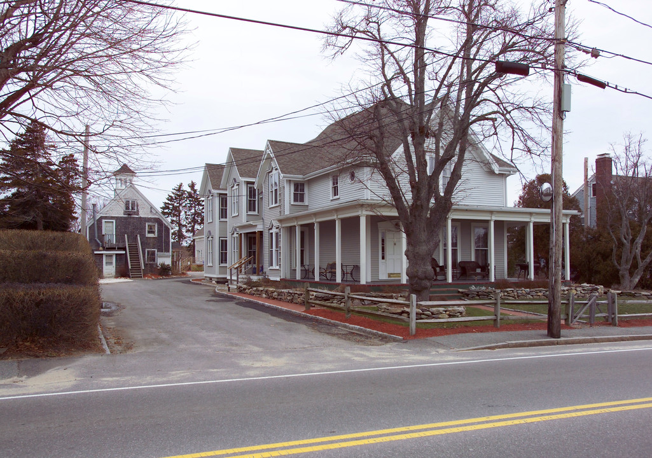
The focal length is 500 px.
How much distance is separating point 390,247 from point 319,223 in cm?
402

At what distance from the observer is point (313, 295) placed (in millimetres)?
20203

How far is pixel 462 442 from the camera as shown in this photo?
527 centimetres

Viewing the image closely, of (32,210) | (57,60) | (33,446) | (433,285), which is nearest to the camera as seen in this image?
(33,446)

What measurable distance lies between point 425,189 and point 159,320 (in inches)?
391

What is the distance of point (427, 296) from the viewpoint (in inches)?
631

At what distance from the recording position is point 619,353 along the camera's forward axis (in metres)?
11.0

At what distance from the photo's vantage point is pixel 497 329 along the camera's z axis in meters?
14.0

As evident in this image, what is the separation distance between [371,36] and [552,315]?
401 inches

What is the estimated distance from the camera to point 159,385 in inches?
320

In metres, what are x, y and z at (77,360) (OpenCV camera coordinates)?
(-5.08, 2.70, 10.17)

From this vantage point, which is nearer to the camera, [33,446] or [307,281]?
[33,446]

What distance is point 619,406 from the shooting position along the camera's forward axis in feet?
21.9

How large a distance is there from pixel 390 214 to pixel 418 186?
19.0ft

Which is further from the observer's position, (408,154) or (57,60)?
(408,154)

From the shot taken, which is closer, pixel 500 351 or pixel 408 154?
pixel 500 351

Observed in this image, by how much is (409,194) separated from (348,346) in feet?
42.7

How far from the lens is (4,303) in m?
10.2

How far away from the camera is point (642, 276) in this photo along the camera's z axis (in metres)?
32.6

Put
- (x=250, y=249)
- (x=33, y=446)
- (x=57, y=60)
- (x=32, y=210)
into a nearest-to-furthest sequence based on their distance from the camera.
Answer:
(x=33, y=446), (x=57, y=60), (x=32, y=210), (x=250, y=249)

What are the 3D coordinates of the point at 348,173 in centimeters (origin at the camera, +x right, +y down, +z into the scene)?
(110, -268, 2392)

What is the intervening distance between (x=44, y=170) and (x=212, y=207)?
2706 centimetres

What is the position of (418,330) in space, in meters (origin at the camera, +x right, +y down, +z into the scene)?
(2.54, 2.80, 13.70)
